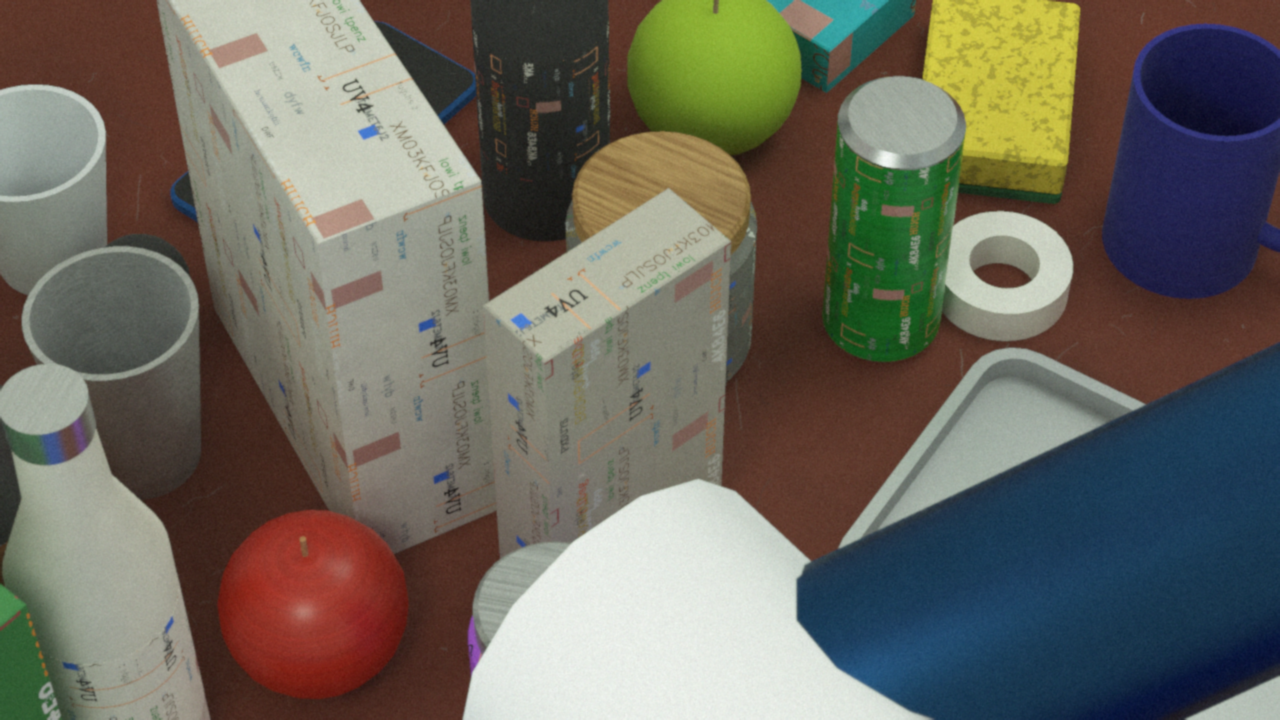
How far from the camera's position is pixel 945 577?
0.68 meters

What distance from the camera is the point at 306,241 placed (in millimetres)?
1003

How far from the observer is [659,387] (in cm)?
106.2

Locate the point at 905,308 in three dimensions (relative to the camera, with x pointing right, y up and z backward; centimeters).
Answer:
(11.5, 2.2, -118.5)

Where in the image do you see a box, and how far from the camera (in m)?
[609, 374], 1.030 m

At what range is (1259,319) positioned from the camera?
123.4 centimetres

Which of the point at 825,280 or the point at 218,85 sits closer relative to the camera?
the point at 218,85

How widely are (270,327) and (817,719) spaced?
512mm

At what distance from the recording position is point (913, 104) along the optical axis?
113.3 centimetres

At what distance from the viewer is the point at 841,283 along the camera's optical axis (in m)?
1.19

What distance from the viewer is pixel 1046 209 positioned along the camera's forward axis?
1.28m

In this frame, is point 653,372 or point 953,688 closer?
point 953,688

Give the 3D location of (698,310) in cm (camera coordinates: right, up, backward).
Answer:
(2.2, 1.9, -104.6)

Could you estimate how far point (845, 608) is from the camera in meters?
0.69

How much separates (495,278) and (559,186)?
0.173 feet

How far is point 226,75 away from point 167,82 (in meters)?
0.30

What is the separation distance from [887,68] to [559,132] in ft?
0.68

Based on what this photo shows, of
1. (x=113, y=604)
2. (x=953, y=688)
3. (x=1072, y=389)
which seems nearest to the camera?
(x=953, y=688)
